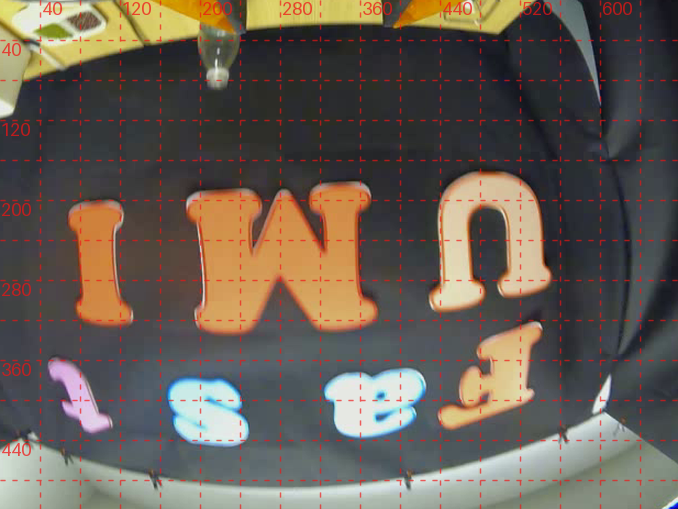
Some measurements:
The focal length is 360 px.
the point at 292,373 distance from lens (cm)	69.8
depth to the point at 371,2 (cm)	42.6
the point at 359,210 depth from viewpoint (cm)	65.2
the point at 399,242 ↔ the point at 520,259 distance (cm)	29.4
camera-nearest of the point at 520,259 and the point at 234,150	point at 234,150
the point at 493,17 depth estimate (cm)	47.3
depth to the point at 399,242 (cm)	67.4
